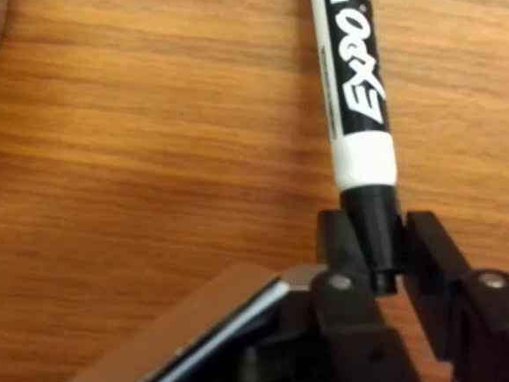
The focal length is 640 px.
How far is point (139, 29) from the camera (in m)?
0.209
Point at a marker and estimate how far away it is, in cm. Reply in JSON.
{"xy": [362, 144], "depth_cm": 17.1}
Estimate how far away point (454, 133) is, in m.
0.215
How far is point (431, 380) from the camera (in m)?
0.093
